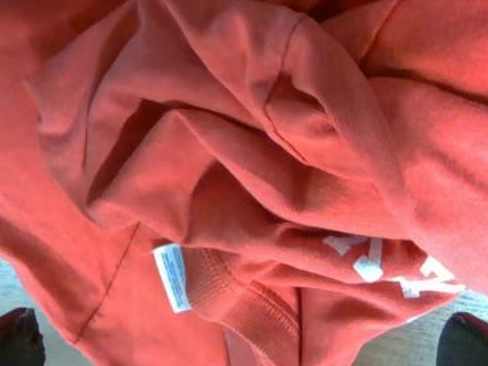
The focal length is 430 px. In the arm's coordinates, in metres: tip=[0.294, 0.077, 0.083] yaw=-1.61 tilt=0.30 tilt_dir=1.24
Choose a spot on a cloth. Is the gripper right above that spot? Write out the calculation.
Cloth: pixel (359, 116)
Going straight down, the gripper lands at: (290, 220)
Offset right in the image: about 0.021 m
Offset up in the image: about 0.038 m
Image right, in the arm's axes = (cos(yaw), sin(yaw)) = (cos(-1.61), sin(-1.61)) = (-0.039, -0.999)
Image up, in the arm's axes = (-sin(yaw), cos(yaw)) = (0.999, -0.039)
Move = offset right * image right + offset up * image up = 0.021 * (-0.039, -0.999) + 0.038 * (0.999, -0.039) = (0.037, -0.022) m
Target = tip + move = (0.294, 0.077) + (0.037, -0.022) = (0.331, 0.055) m
Distance to move = sqrt(0.037^2 + (-0.022)^2) = 0.043 m
Lined up (within 0.02 m)? 0.043 >= 0.02, so no
